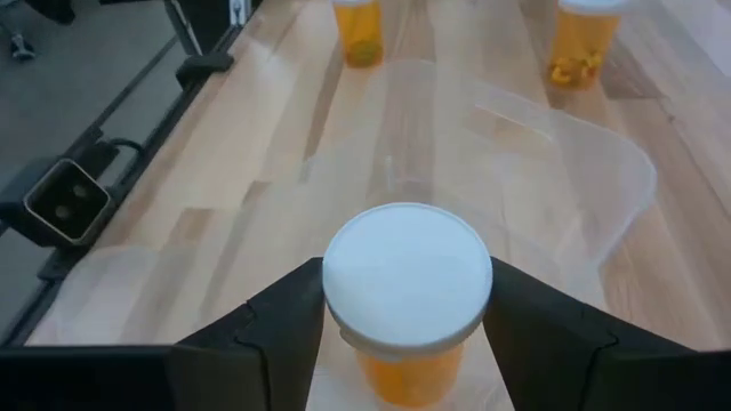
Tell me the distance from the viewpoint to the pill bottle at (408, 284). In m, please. about 0.090 m
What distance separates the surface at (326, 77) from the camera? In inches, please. about 14.2 in
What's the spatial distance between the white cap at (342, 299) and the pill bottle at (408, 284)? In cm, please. about 1.6 cm
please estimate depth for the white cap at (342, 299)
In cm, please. about 9.0 cm
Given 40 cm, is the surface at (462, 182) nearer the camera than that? yes
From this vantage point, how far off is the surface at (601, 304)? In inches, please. about 7.3 in
